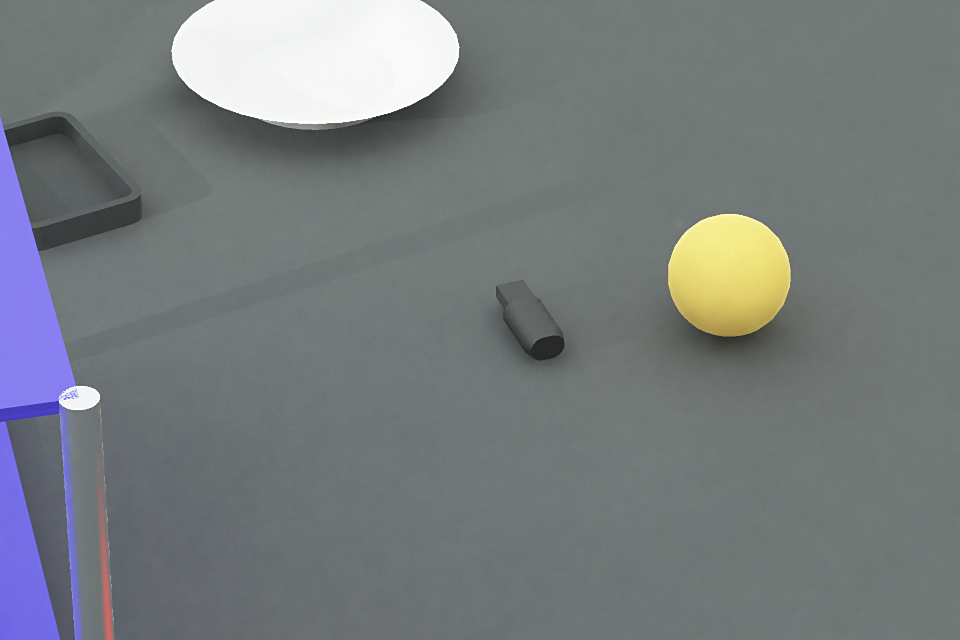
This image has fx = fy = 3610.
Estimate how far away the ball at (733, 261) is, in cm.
159.8
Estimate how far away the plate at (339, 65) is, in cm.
176.0
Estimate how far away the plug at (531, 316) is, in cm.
163.3
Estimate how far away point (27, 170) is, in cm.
171.6
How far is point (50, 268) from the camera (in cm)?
165.2
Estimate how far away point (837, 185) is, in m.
1.718
